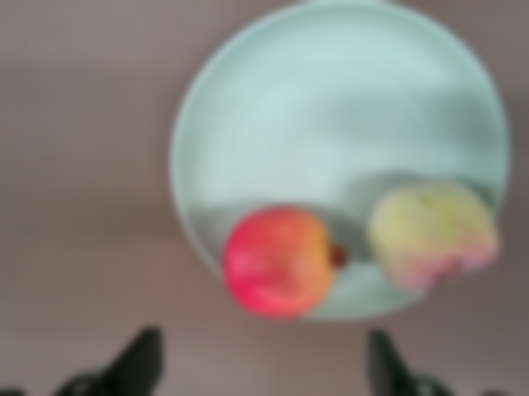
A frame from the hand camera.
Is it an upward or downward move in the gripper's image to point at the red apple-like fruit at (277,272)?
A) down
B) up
B
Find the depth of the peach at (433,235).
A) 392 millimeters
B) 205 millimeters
B
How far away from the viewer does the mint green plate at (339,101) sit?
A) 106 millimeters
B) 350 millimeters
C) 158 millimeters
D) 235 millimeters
D
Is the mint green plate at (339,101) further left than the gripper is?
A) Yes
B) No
B
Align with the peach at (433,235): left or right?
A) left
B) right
B
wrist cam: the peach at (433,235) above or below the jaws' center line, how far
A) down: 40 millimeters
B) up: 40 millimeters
B
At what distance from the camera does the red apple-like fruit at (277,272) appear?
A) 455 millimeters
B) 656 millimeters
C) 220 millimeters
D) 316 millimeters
C
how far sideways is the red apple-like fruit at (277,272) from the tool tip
Right: 3 millimeters
